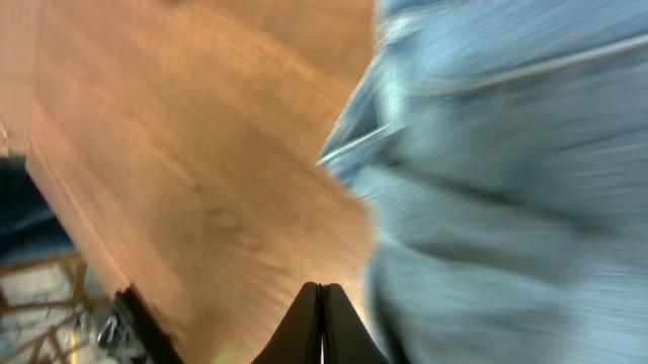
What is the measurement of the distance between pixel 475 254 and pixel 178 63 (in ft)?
1.092

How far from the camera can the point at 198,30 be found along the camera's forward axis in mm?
326

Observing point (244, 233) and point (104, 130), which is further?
point (104, 130)

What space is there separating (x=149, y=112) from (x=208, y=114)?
106mm

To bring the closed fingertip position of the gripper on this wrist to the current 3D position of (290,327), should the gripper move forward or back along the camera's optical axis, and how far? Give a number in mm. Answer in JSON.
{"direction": "back", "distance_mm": 29}

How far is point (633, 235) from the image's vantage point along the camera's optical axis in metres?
0.161

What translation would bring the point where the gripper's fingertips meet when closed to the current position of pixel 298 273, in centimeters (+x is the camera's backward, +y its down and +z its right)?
(-18.5, 4.4, -1.9)

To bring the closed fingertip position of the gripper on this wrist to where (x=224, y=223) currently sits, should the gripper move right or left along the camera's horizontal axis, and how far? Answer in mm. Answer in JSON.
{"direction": "left", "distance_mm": 96}

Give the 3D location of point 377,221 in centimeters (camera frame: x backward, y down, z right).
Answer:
(-23.6, 3.0, 4.0)

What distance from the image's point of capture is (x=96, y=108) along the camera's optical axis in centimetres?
45.5

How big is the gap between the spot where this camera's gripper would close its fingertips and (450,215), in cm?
14.0

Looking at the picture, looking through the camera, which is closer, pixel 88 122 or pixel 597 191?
pixel 597 191

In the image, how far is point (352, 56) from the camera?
23.7 cm

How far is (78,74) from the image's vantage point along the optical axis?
1.568 ft

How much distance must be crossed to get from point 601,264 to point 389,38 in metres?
0.179

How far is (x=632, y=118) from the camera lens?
15.8cm

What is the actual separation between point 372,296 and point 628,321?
14.2cm

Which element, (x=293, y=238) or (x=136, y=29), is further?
(x=136, y=29)

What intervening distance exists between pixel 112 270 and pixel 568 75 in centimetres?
54.9

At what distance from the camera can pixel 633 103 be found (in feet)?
0.516

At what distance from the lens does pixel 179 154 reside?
358 mm

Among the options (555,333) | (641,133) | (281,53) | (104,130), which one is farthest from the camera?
(104,130)

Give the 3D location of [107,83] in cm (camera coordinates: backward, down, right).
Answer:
(-43.4, -13.0, -28.4)

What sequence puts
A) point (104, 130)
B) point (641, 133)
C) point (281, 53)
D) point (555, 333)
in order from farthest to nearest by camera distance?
1. point (104, 130)
2. point (281, 53)
3. point (555, 333)
4. point (641, 133)

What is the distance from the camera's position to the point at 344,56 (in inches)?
9.47

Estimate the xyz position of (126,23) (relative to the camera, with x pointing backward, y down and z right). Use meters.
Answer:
(-0.398, -0.192, -0.239)

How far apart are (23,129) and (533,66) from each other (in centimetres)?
80.3
